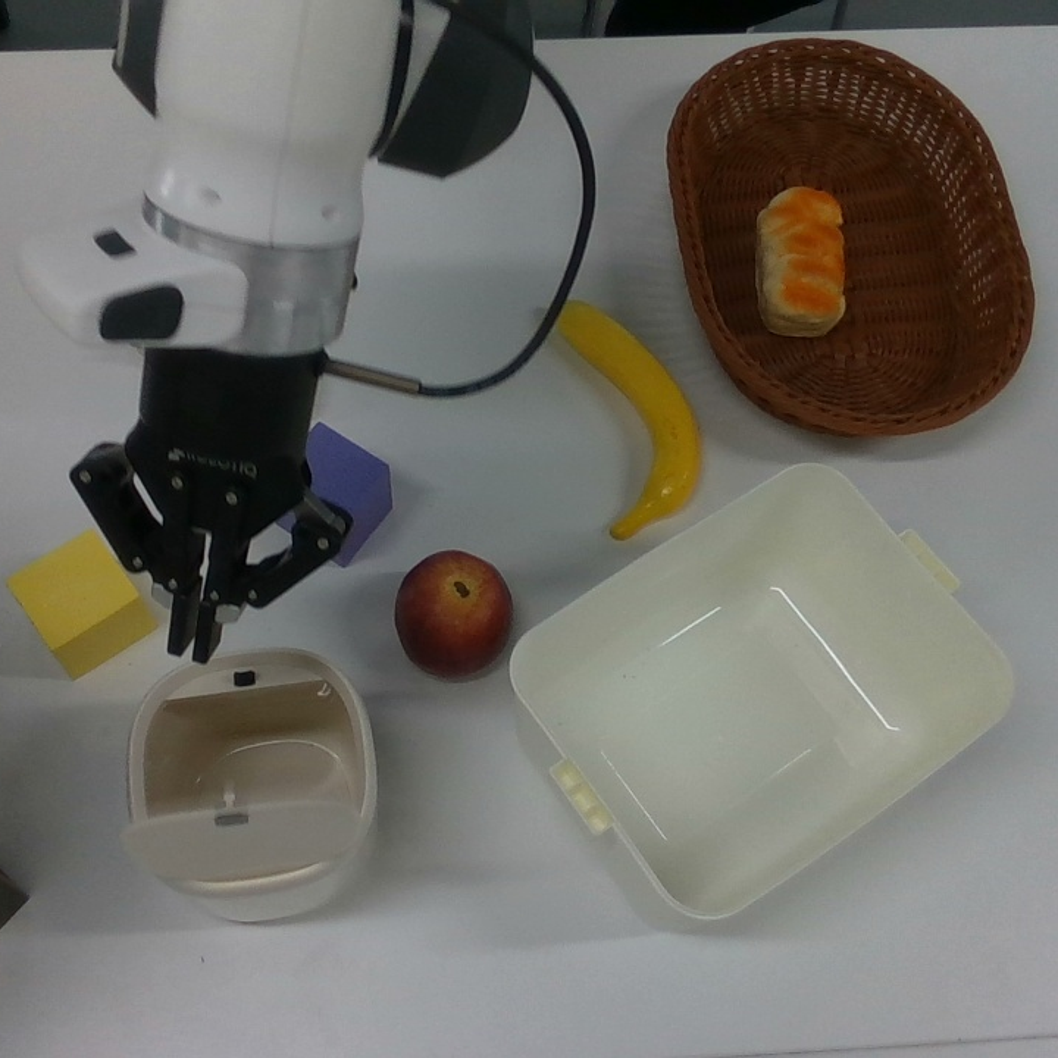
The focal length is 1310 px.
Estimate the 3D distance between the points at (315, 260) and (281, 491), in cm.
11.7
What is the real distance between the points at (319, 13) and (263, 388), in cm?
15.0
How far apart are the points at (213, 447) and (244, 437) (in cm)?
1.4
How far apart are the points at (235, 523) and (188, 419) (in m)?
0.06
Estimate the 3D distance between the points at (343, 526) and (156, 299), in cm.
15.3
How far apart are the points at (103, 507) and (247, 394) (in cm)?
11.1
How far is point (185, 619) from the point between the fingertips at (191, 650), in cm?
2.2
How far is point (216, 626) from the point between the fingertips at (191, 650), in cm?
2.7
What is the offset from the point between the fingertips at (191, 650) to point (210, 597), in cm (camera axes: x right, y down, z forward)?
1.6, -2.8, -3.3
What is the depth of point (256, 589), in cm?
60.9
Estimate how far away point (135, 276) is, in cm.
48.7
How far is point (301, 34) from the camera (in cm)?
45.6
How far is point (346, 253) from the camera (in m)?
0.52
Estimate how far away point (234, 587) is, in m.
0.62
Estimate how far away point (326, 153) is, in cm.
48.6
